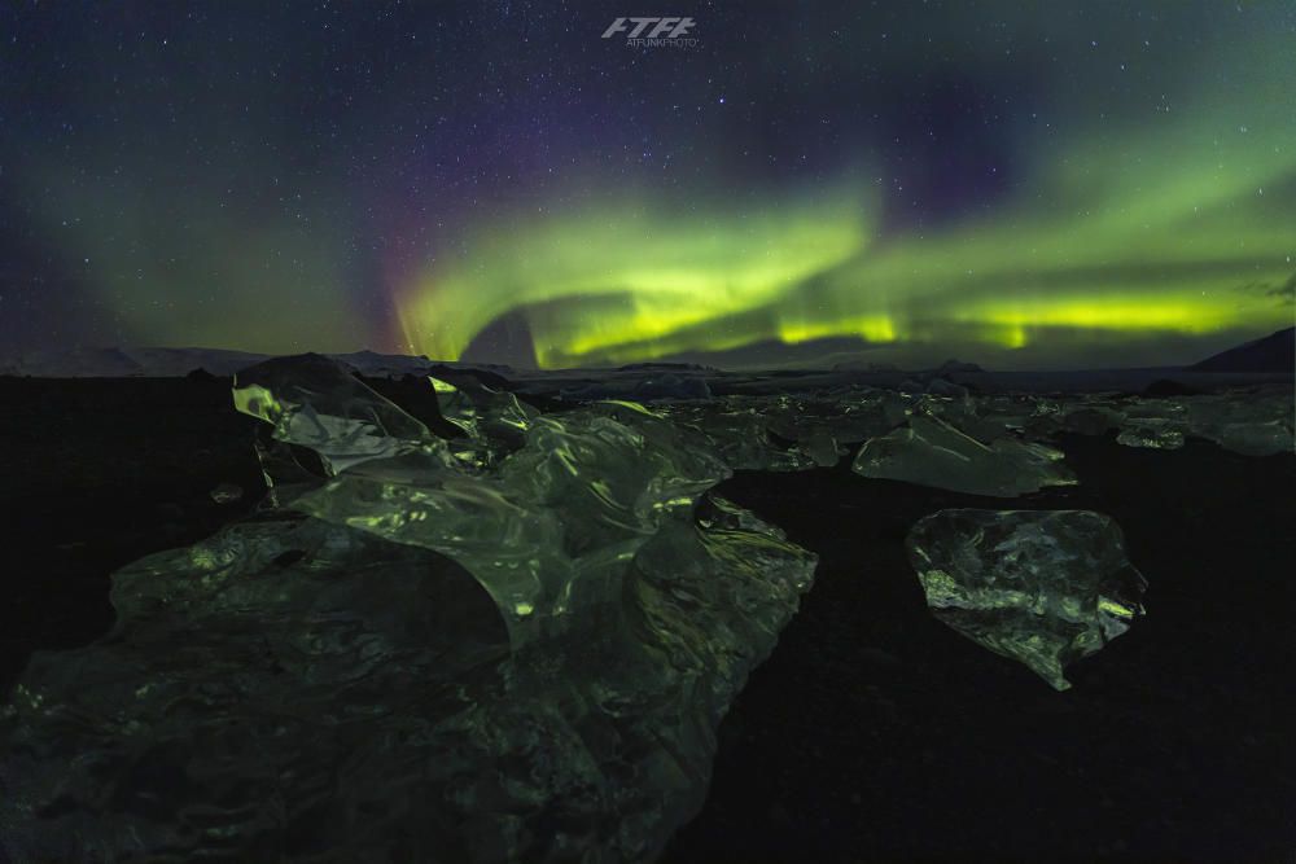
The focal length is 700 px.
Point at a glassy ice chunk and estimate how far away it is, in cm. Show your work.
Position in the image: (1028, 582)
Opposite edges: (909, 553), (1142, 610)
Size in the image = √((1142 − 909)² + (610 − 553)²) = 240 px
True size ≈ 60.0 cm
Depth = focal length × true size / size in the image = 700 × 60.0 / 240 = 175.0 cm
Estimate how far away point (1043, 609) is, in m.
1.671
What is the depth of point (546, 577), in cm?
122.1
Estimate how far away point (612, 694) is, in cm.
122.5
